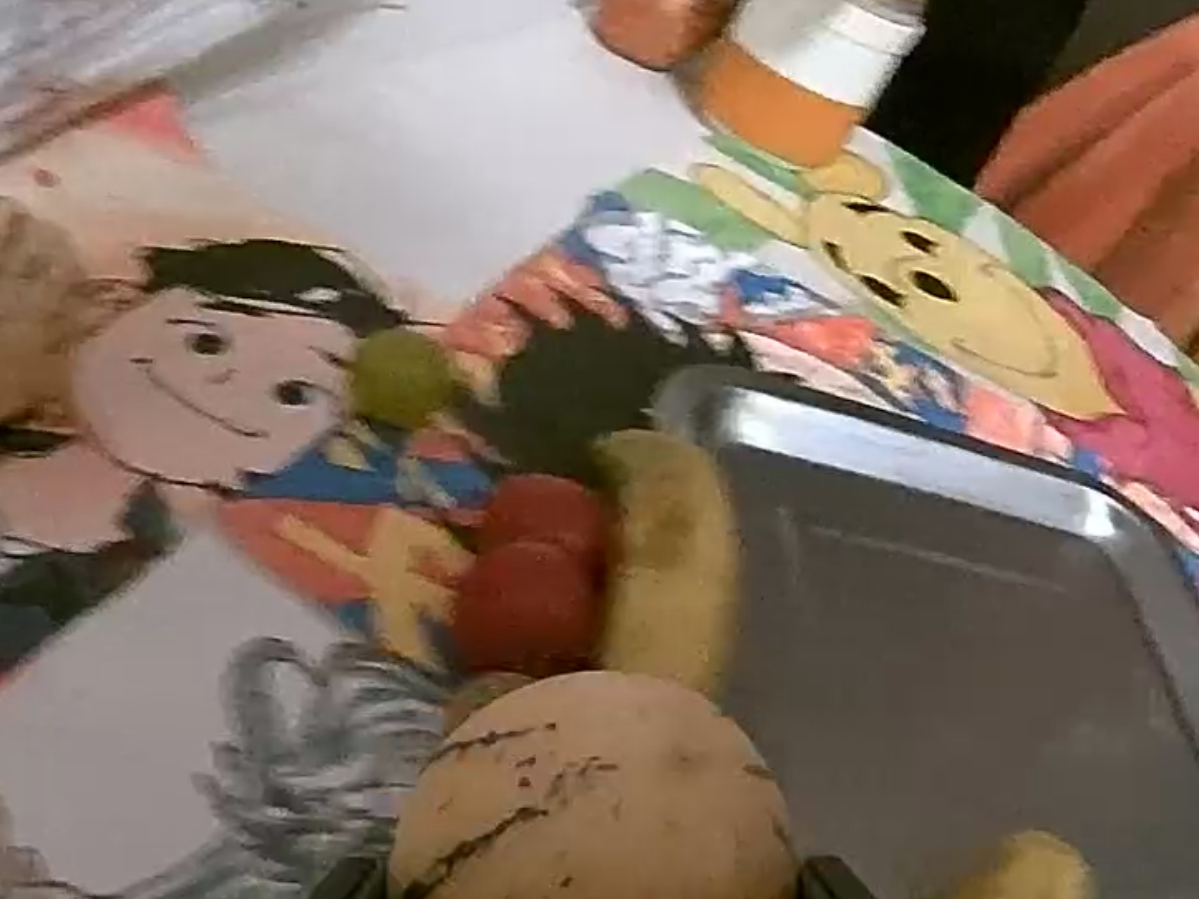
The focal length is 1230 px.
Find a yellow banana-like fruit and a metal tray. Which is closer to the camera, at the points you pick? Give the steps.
Yellow banana-like fruit: at (672, 554), depth: about 26.9 cm
Metal tray: at (975, 604), depth: about 36.6 cm
Depths: 26.9 < 36.6
Closer: yellow banana-like fruit
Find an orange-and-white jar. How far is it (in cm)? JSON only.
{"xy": [810, 57], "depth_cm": 53.3}
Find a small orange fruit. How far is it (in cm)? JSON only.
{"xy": [655, 10], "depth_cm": 57.6}
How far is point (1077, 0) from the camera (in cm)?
73.5
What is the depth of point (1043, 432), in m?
0.445
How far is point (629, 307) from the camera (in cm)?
41.3
